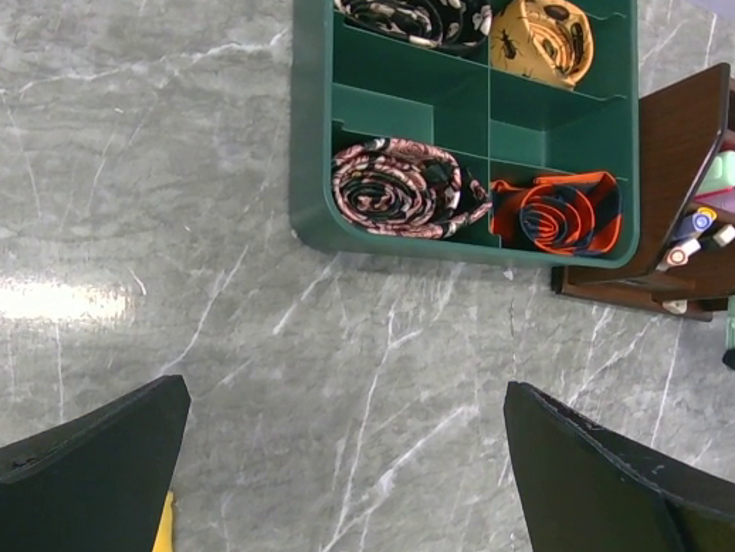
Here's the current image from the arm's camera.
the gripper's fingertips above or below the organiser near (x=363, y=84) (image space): Below.
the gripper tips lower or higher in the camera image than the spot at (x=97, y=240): Lower.
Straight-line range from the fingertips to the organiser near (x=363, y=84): 29.2 cm.
